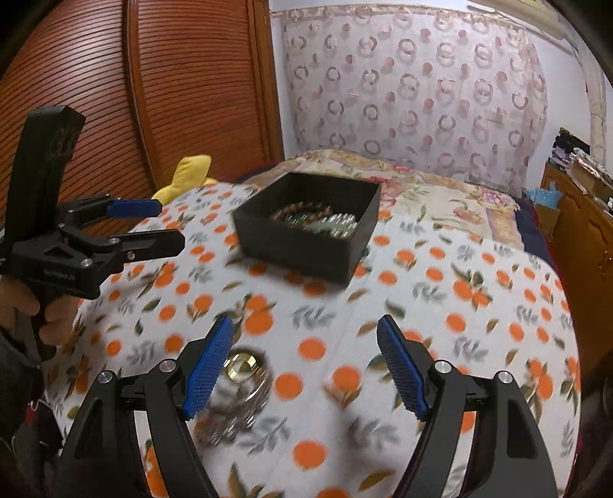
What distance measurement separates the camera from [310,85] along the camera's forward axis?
1.714 m

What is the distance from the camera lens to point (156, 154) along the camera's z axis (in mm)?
702

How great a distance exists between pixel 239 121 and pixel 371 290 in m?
1.162

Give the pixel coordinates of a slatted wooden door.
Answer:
[114,95]

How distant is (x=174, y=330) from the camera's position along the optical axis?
19.2cm

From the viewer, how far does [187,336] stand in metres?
0.187

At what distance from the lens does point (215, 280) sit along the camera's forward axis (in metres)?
0.242

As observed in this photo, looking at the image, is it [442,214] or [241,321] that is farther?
[442,214]

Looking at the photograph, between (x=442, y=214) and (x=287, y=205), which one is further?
(x=442, y=214)

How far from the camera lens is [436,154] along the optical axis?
1.605m

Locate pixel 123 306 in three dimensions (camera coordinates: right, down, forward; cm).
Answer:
(-21.7, 5.7, 21.7)

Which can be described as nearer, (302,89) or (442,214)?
(442,214)

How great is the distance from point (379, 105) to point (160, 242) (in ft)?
6.733

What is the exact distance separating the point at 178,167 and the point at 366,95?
5.706ft

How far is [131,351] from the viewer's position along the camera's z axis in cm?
17.2

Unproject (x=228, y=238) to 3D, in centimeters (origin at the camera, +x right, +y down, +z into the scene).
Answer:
(-10.1, -2.6, 30.0)

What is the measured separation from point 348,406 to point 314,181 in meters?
0.265

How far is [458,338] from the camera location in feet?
0.533
